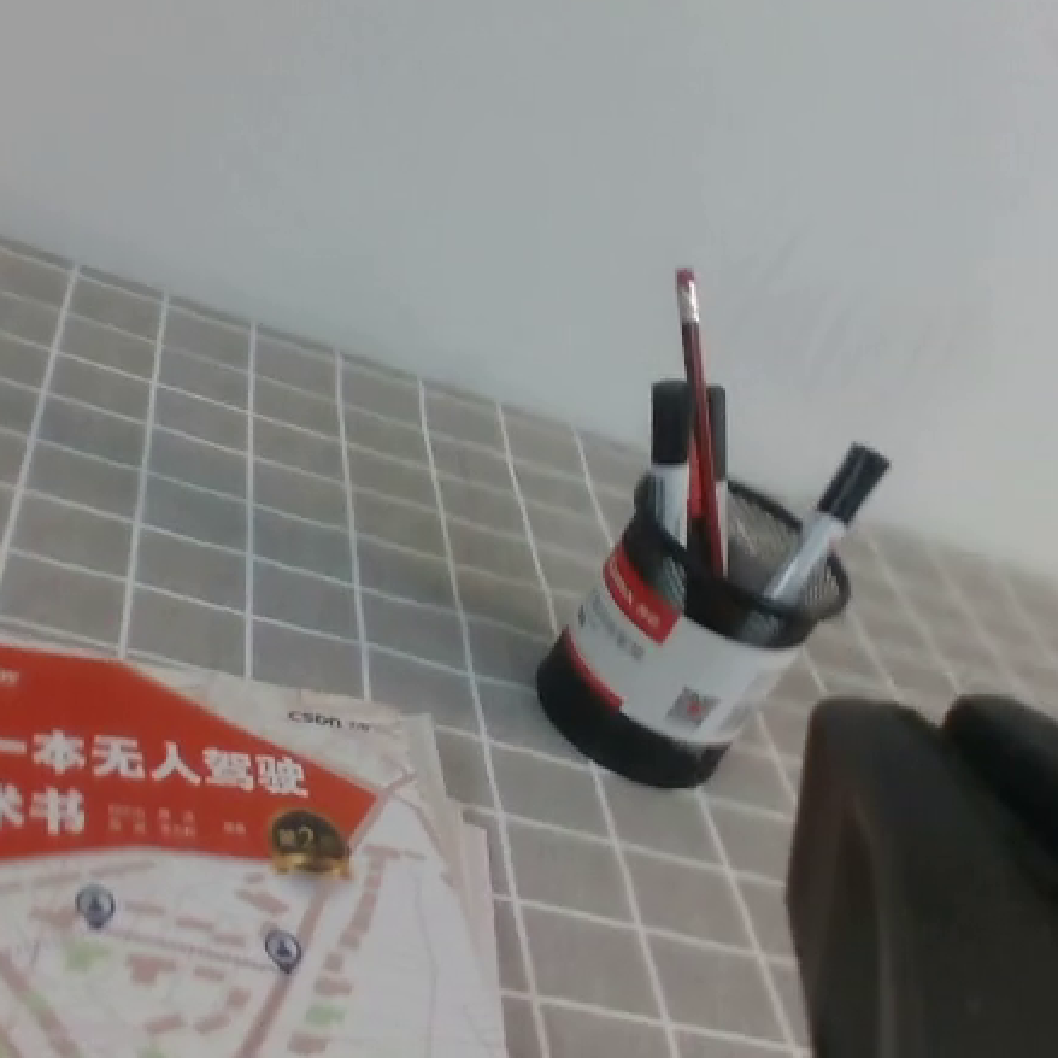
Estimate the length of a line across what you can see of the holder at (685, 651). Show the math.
True span: about 12.5 cm
Edges: (579, 748), (776, 502)
Apparent span = sqrt((776 - 579)^2 + (748 - 502)^2) = 315 px
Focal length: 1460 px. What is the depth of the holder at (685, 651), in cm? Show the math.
Depth = focal length * true span / apparent span = 1460 * 12.5 / 315 = 57.9 cm
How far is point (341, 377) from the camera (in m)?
0.742
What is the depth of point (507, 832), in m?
0.512
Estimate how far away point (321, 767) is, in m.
0.451
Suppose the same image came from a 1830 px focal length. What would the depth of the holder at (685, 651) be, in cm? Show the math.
Depth = focal length * true span / apparent span = 1830 * 12.5 / 315 = 72.6 cm
